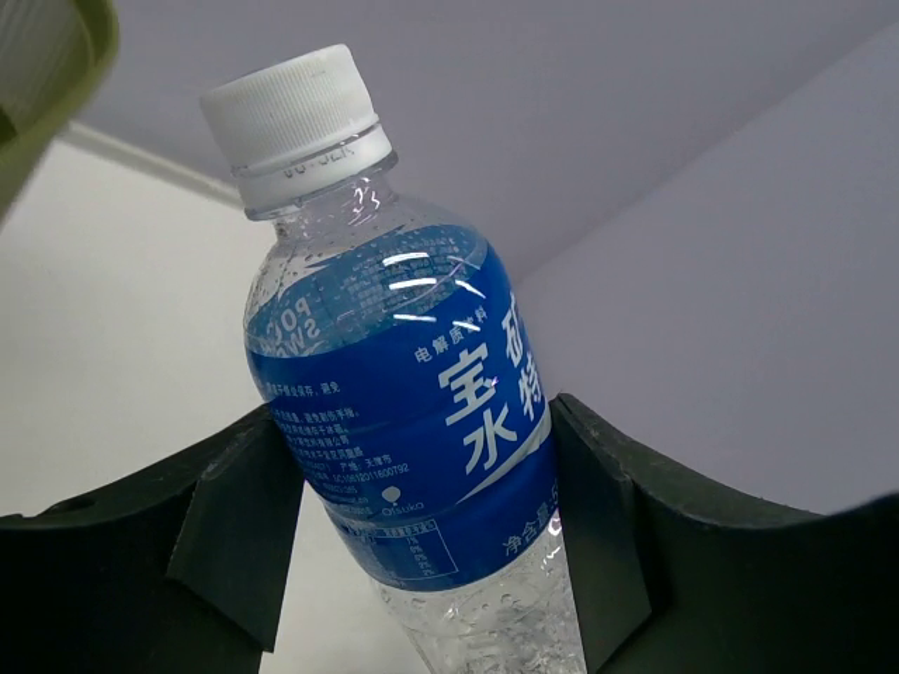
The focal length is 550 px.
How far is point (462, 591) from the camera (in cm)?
13.0
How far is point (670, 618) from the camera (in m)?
0.067
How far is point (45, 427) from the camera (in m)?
0.410
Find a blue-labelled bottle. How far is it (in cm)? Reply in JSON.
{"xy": [391, 358], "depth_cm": 9.6}
